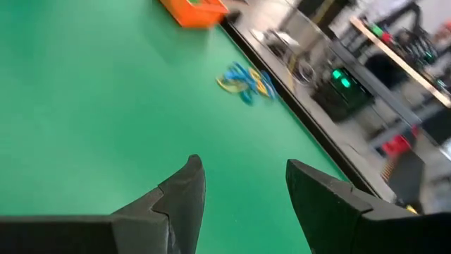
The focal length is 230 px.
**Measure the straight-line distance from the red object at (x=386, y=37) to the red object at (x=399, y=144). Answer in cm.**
about 117.7 centimeters

